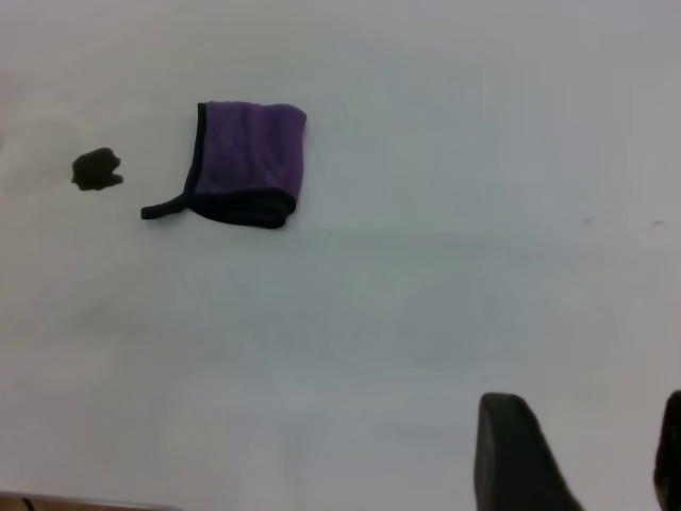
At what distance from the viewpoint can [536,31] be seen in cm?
66.9

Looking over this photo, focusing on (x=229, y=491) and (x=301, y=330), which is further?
(x=301, y=330)

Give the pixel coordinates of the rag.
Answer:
(246, 163)

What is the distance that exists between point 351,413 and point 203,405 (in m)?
0.109

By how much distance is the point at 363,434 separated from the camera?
0.465m

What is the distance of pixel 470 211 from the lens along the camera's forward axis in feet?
1.836

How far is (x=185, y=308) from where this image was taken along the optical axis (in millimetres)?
517

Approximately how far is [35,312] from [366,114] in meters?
0.337

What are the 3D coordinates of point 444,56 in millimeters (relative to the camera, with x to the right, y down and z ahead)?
(110, -205, 653)

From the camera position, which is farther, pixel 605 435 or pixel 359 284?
pixel 359 284

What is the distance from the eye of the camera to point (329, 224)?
555 mm

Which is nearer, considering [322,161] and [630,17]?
[322,161]

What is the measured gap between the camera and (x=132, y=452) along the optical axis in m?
0.461

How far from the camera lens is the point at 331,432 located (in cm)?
46.6

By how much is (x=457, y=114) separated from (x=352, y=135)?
0.335 ft

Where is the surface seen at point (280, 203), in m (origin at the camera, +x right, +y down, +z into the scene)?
(-0.046, -0.048, 0.544)

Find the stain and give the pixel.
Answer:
[96,169]

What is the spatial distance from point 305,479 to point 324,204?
232mm

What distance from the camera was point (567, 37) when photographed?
66.4cm
